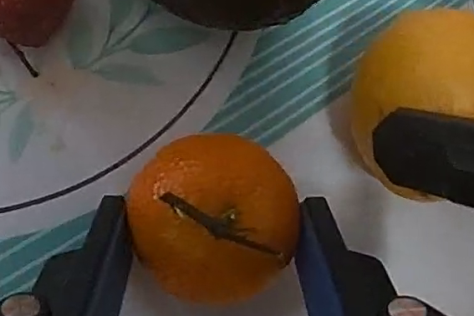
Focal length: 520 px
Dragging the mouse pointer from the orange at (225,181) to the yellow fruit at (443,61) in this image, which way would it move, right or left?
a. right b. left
a. right
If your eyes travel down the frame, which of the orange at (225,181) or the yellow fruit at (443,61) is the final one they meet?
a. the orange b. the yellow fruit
a. the orange
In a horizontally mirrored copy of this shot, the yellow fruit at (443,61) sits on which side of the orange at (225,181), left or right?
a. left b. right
a. left
